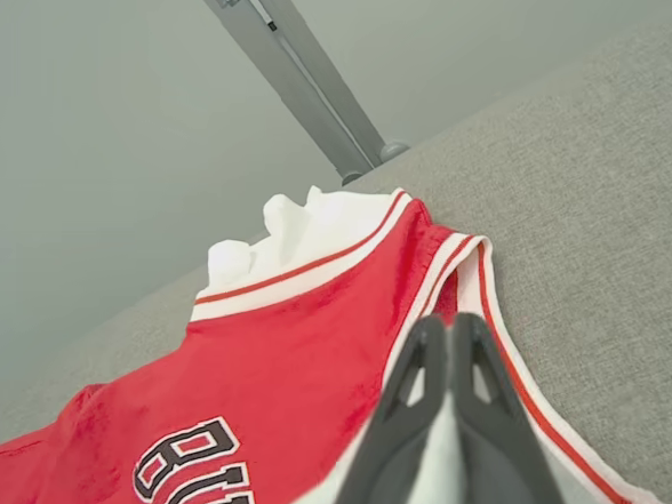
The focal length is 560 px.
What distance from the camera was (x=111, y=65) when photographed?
2.081 ft

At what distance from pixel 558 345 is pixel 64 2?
1.935 ft

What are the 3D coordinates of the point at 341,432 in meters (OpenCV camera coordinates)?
(0.002, 0.073, 0.226)

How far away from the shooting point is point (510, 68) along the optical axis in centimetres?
61.3

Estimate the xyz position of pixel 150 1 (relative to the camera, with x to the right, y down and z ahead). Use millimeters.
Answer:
(-178, -243, 593)

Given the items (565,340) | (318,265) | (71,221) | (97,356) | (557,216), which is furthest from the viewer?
(71,221)

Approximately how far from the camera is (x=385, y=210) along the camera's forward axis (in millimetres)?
308

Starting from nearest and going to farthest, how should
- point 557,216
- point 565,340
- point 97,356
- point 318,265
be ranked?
point 565,340 → point 557,216 → point 318,265 → point 97,356

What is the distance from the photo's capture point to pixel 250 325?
1.051ft

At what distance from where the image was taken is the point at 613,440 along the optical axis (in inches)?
6.62

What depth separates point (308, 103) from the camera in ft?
2.138

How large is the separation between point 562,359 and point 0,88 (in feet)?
2.164

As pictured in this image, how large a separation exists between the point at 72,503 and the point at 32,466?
0.209 feet

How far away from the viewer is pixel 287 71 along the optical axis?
2.069ft

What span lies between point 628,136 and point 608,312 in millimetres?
110

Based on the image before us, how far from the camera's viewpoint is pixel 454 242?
259 millimetres

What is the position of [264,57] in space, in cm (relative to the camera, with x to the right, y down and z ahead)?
(-7.3, -20.3, 62.2)

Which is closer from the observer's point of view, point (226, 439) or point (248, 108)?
point (226, 439)

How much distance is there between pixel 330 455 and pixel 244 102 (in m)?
0.508

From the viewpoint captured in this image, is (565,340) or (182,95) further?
(182,95)

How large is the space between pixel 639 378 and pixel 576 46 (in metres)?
0.518

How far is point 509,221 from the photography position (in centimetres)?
26.9
